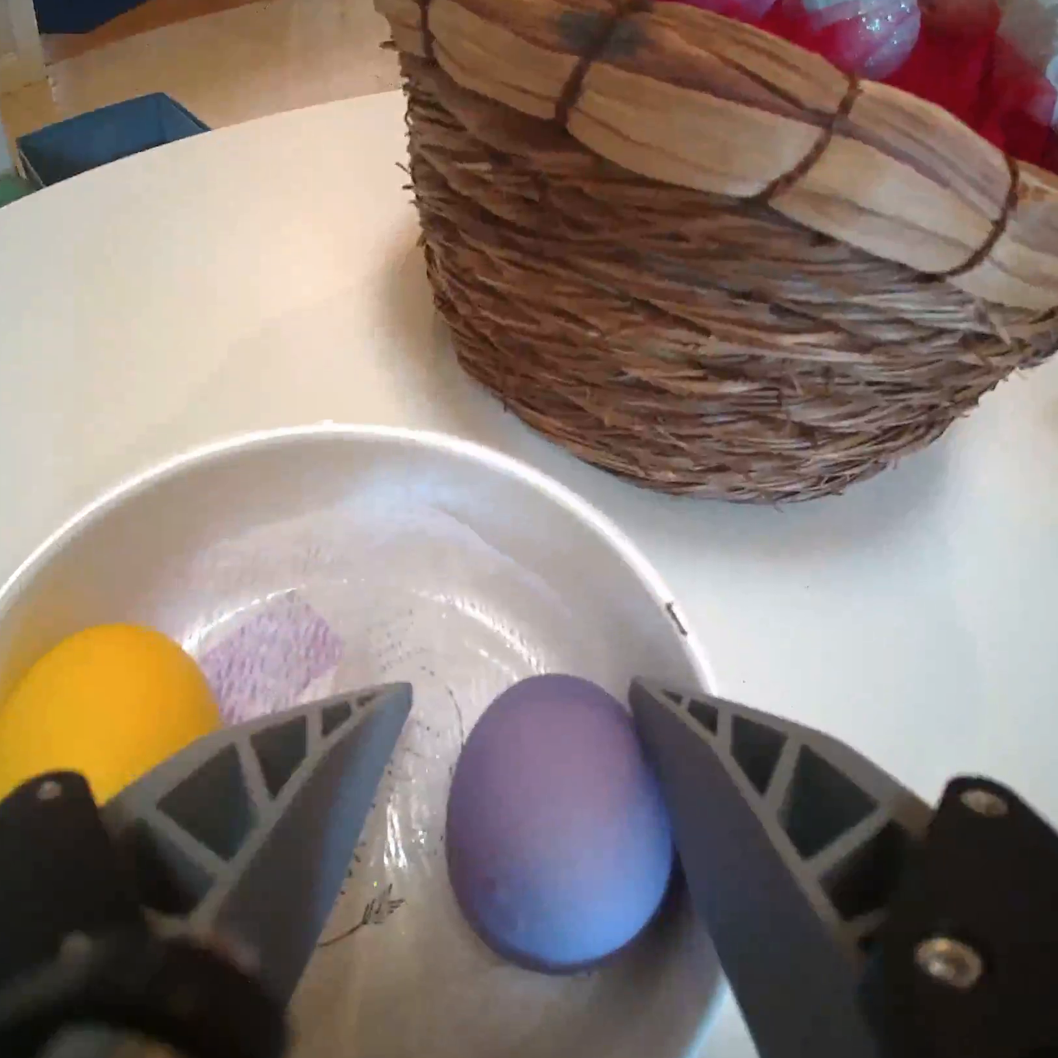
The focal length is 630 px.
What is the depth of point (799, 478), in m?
0.184
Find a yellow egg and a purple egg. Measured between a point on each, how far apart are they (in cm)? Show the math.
Yellow egg: at (113, 698), depth: about 9.9 cm
Purple egg: at (557, 827), depth: about 10.2 cm
Gap across the image: about 7.8 cm
Depth gap = 10.2 - 9.9 = 0.3 cm
Straight-line distance = sqrt(gap across the image^2 + depth gap^2) = sqrt(7.8^2 + 0.3^2) = 7.8 cm
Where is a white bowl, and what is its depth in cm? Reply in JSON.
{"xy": [459, 572], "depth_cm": 14.7}
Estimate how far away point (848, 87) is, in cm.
9.4
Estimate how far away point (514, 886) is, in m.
0.100
